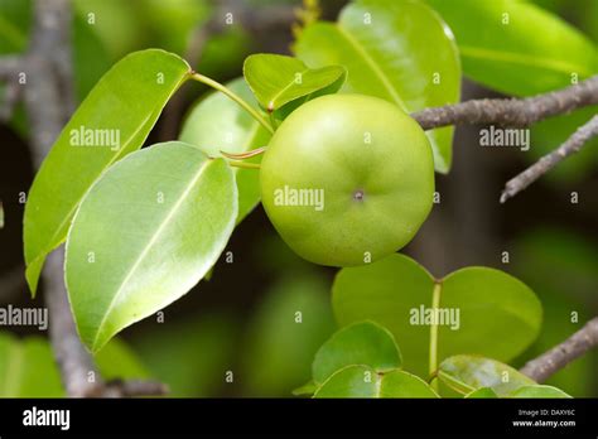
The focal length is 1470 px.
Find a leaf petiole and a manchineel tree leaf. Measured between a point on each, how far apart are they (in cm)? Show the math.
Leaf petiole: pixel (235, 99), depth ≈ 30.4 cm
Manchineel tree leaf: pixel (95, 145), depth ≈ 30.2 cm
Offset across the image ≈ 3.0 cm
Depth offset = 30.4 − 30.2 = 0.2 cm
Distance = √(offset across the image² + depth offset²) = √(3.0² + 0.2²) = 3.0 cm
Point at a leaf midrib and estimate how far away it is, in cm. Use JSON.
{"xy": [150, 245], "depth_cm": 28.1}
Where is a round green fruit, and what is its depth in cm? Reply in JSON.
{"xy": [347, 179], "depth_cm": 27.8}
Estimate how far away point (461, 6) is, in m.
0.403
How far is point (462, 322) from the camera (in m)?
0.342
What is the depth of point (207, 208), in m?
0.285
